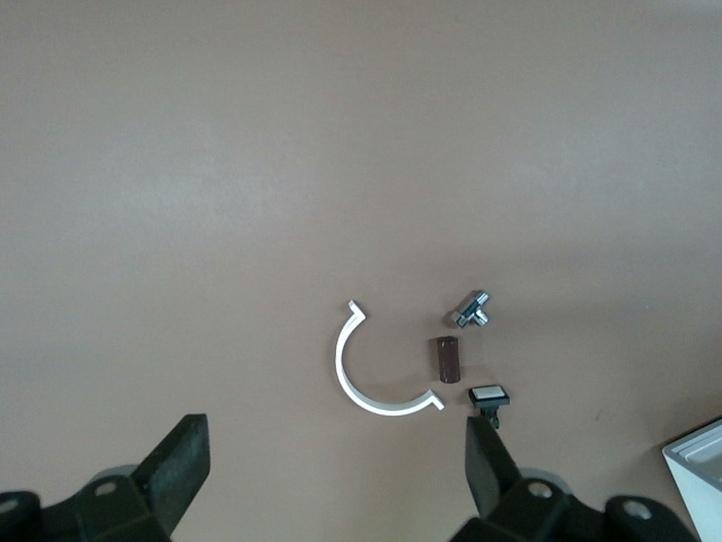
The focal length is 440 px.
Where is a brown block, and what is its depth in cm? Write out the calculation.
Pixel: (449, 359)
Opposite edges: (447, 337), (449, 383)
Apparent span = sqrt((449 - 447)^2 + (383 - 337)^2) = 46 px
Actual span ≈ 6.5 cm
Depth = focal length * actual span / apparent span = 440 * 6.5 / 46 = 62.2 cm
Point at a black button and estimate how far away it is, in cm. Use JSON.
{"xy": [486, 399], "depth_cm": 61.2}
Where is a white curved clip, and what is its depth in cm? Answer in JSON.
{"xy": [349, 388], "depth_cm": 61.1}
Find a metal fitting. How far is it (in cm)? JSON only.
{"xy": [473, 311], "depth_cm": 60.6}
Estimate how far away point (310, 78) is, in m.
0.57
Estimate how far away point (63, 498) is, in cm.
63.2
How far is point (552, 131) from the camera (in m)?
0.60
